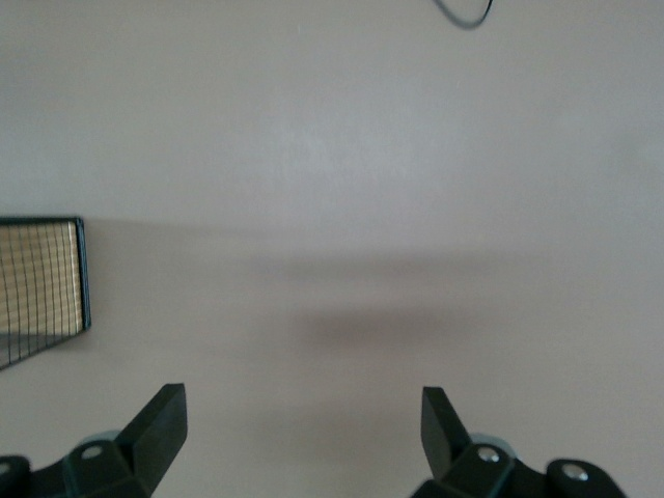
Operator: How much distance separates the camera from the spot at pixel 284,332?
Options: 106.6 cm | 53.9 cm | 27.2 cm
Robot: 53.9 cm
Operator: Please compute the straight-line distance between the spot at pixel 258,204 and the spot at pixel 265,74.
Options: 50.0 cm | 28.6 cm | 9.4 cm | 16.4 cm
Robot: 16.4 cm
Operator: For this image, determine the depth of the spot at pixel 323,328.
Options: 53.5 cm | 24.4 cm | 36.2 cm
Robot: 53.5 cm
